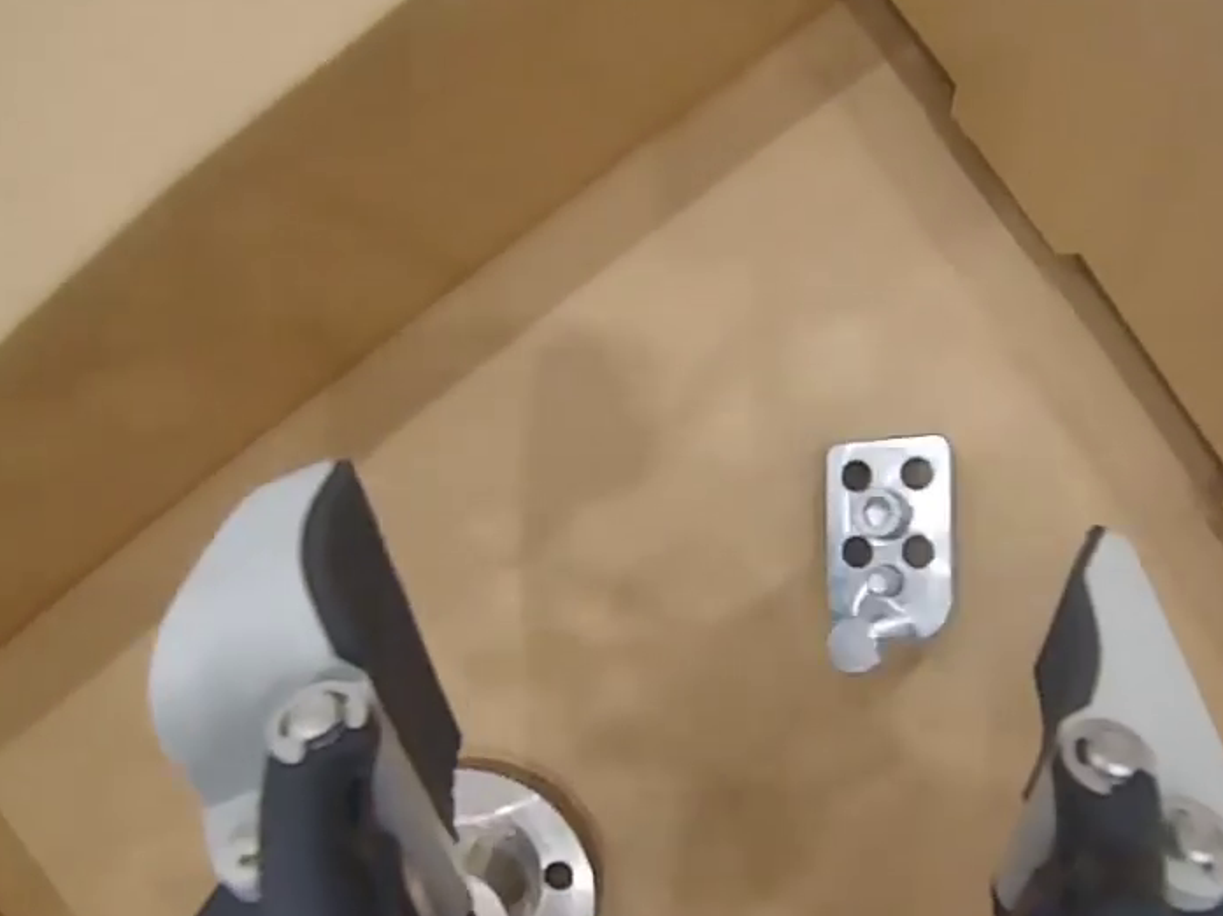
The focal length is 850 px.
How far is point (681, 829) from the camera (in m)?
0.193
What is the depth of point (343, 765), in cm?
8.4
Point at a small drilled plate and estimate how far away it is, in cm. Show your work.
Pixel: (890, 551)
Edge pixels: (887, 439), (891, 652)
Size in the image = √((891 - 887)² + (652 - 439)²) = 213 px
Actual size ≈ 4.7 cm
Depth = focal length · actual size / size in the image = 850 · 4.7 / 213 = 18.8 cm
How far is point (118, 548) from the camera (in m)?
0.202
